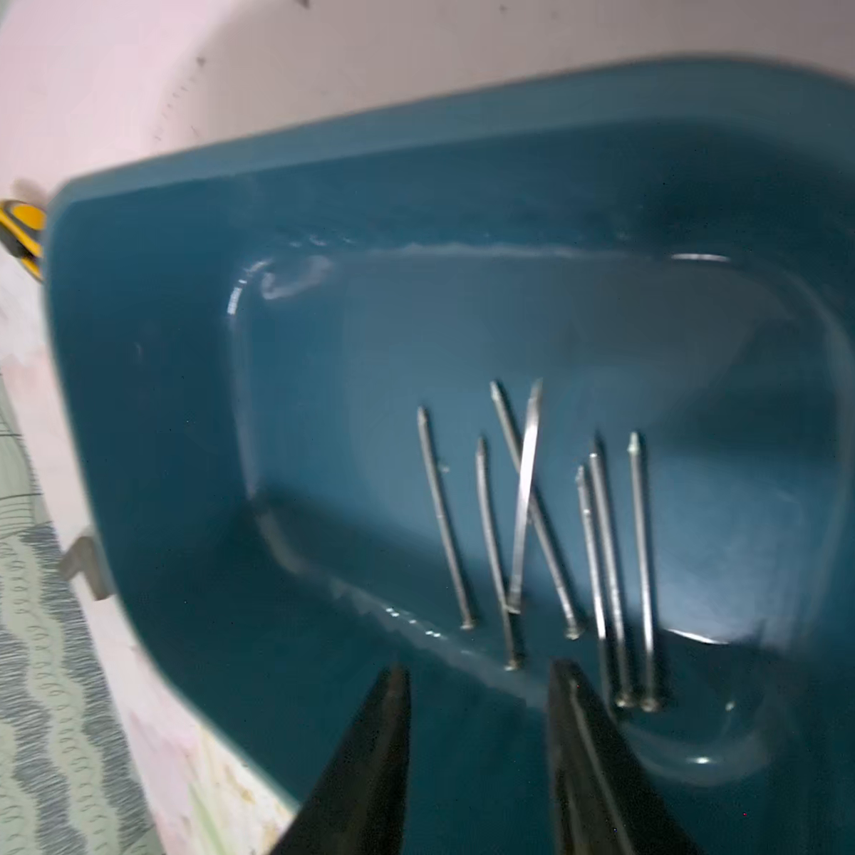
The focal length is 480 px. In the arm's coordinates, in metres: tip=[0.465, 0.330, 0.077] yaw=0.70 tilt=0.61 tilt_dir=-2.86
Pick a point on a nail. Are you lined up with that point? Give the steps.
Nail: pixel (425, 434)
Spot straight below the gripper: (580, 563)
Offset right in the picture ~ -0.054 m
Offset up in the picture ~ 0.030 m
Picture right, in the arm's axes = (cos(yaw), sin(yaw)) = (cos(0.70), sin(0.70)) = (0.765, 0.644)
Picture up, in the arm's axes = (-sin(yaw), cos(yaw)) = (-0.644, 0.765)
Move = offset right * picture right + offset up * picture up = -0.054 * (0.765, 0.644) + 0.030 * (-0.644, 0.765) = (-0.061, -0.012) m
New position = tip + move = (0.465, 0.330) + (-0.061, -0.012) = (0.404, 0.318) m
Distance to move = sqrt((-0.061)**2 + (-0.012)**2) = 0.062 m
Lined up (within 0.02 m)? 0.062 >= 0.02, so no
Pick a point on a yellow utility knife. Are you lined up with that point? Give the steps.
Yellow utility knife: pixel (17, 218)
Spot straight below the gripper: (580, 563)
Offset right in the picture ~ -0.348 m
Offset up in the picture ~ 0.114 m
Picture right, in the arm's axes = (cos(yaw), sin(yaw)) = (cos(0.70), sin(0.70)) = (0.765, 0.644)
Picture up, in the arm's axes = (-sin(yaw), cos(yaw)) = (-0.644, 0.765)
Move = offset right * picture right + offset up * picture up = -0.348 * (0.765, 0.644) + 0.114 * (-0.644, 0.765) = (-0.340, -0.137) m
New position = tip + move = (0.465, 0.330) + (-0.340, -0.137) = (0.125, 0.193) m
Distance to move = sqrt((-0.340)**2 + (-0.137)**2) = 0.367 m
Lined up (within 0.02 m)? 0.367 >= 0.02, so no
